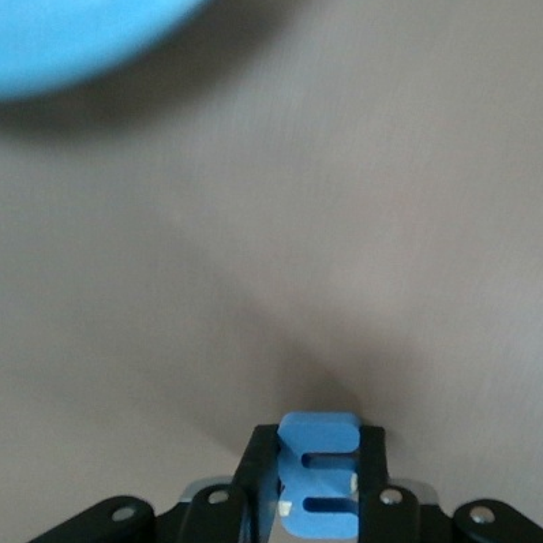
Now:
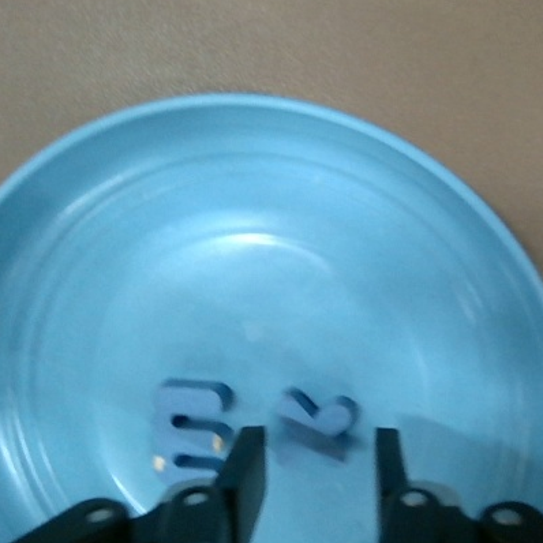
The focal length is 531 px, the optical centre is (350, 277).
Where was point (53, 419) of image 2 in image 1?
out of view
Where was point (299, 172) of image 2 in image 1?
out of view
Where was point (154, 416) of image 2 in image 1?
out of view
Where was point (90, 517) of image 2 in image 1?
on the gripper
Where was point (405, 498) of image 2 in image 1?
on the gripper
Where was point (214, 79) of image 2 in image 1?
out of view
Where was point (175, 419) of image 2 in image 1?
out of view
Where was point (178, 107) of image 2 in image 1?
out of view
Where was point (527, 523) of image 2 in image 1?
on the gripper
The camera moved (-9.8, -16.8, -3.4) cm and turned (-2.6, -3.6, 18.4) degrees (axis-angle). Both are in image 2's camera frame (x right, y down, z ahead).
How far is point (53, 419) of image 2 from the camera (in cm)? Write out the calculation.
In image 1: out of view, so can't triangulate
Depth by eye ≈ 17.9 cm
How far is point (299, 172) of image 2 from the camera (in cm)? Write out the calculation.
In image 1: out of view, so can't triangulate
Depth by eye ≈ 15.6 cm
